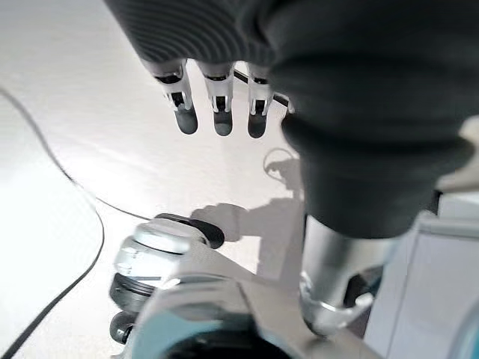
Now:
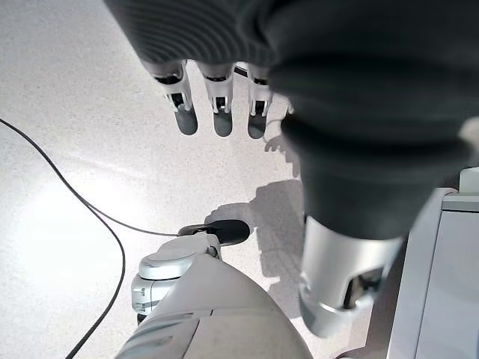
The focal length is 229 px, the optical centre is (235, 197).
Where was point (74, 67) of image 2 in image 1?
[78, 47]
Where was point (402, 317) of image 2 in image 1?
[373, 339]
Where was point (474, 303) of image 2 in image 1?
[444, 329]
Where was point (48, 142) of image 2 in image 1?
[38, 114]
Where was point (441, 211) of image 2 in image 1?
[419, 235]
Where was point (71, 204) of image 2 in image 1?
[50, 177]
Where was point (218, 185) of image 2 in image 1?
[203, 181]
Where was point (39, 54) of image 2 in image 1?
[46, 31]
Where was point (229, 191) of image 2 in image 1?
[213, 188]
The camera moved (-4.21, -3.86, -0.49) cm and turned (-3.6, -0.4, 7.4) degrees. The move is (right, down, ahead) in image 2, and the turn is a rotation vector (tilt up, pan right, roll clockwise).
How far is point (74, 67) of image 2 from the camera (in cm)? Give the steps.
Same point in image 1: (78, 47)
Lens distortion: small
Without the rotation = (78, 47) rotated by (3.6, 0.4, -7.4) degrees = (54, 49)
Disparity in x = 54 − 74 = -20 px
Pixels from centre = 54 − 235 = -181 px
Depth = (focal length × move right − pixels from centre × move ahead) ÷ disparity = (229 × (-4.21) − (-181) × (-0.49)) ÷ (-20) = (-964.09 − 88.69) ÷ (-20) = -1052.78 ÷ (-20) = 52.6 cm
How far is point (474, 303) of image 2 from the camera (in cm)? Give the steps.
Same point in image 1: (444, 329)
Lens distortion: small
Without the rotation = (444, 329) rotated by (3.6, 0.4, -7.4) degrees = (455, 284)
Disparity in x = 455 − 474 = -19 px
Pixels from centre = 455 − 235 = 220 px
Depth = (focal length × move right − pixels from centre × move ahead) ÷ disparity = (229 × (-4.21) − 220 × (-0.49)) ÷ (-19) = (-964.09 − (-107.8)) ÷ (-19) = -856.29 ÷ (-19) = 45.1 cm
